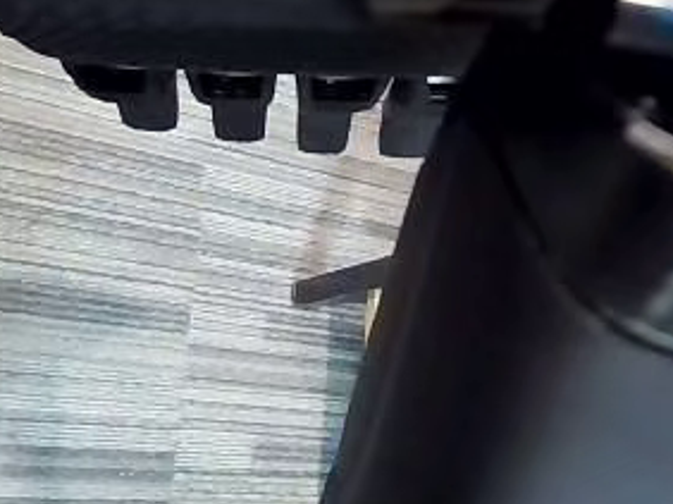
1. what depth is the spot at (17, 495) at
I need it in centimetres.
53.0 cm
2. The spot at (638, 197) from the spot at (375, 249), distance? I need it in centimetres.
65.9 cm
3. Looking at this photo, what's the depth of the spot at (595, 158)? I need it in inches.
1.9 in
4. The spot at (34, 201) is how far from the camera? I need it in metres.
0.548 m
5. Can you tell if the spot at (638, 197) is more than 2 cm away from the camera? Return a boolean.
true
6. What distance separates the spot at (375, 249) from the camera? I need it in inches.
27.7 in
